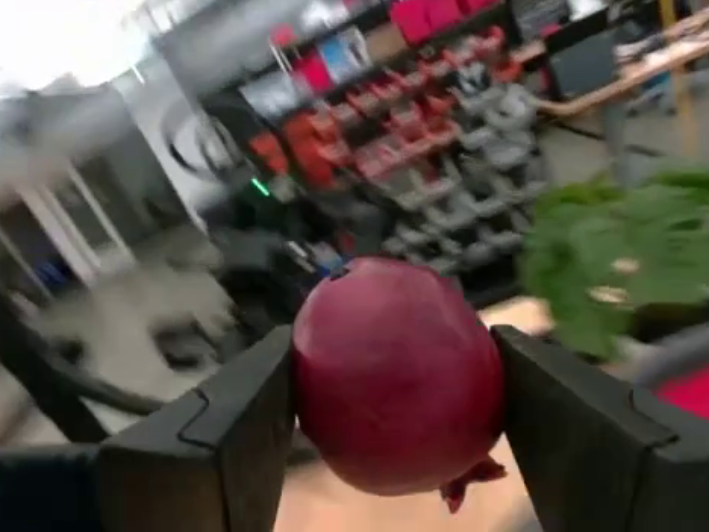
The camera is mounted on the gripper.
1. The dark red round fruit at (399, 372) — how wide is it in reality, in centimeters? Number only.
4.0
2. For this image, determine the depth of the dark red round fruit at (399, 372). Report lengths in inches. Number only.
3.4
